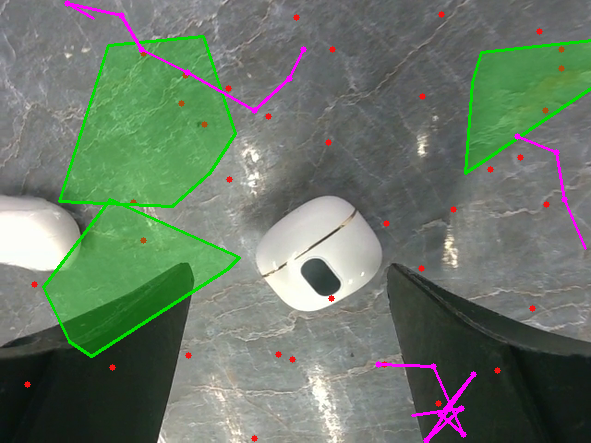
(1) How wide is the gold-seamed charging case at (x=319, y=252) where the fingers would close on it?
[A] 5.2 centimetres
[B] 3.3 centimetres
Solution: A
